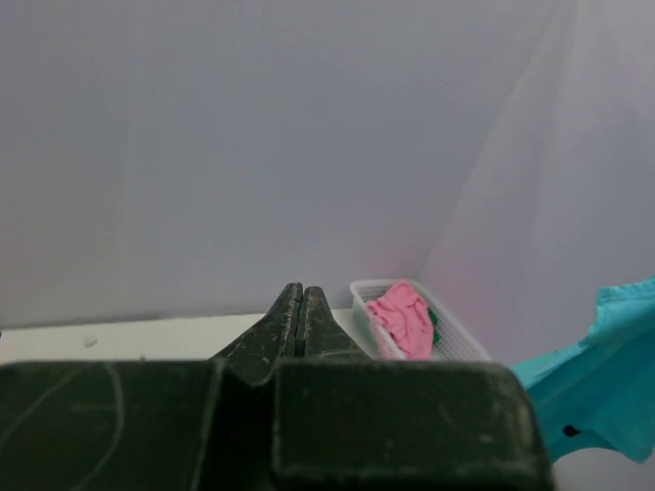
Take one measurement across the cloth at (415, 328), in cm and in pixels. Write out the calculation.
Actual span ≈ 18.9 cm
Edge pixels: (387, 293), (431, 348)
Span in pixels = sqrt((431 - 387)^2 + (348 - 293)^2) = 70 px
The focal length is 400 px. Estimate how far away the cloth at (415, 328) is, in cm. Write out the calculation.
Depth = focal length * actual span / span in pixels = 400 * 18.9 / 70 = 108.0 cm
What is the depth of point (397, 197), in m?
1.01
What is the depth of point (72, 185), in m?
0.68
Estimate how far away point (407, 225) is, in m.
1.09
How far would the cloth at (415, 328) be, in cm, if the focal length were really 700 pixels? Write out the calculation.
Depth = focal length * actual span / span in pixels = 700 * 18.9 / 70 = 189.0 cm
